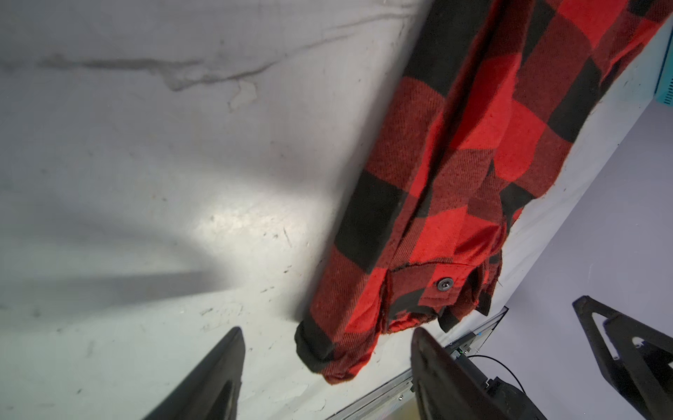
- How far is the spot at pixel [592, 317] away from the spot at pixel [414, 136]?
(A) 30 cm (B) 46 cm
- A
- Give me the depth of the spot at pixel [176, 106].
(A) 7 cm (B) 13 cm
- A
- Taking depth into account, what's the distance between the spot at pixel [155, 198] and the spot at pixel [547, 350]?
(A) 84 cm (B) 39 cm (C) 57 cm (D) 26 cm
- A
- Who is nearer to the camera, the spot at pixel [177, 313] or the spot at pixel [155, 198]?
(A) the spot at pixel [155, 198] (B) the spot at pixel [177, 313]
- A
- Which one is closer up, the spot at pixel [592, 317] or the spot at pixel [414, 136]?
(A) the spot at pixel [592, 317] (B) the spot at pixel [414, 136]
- B
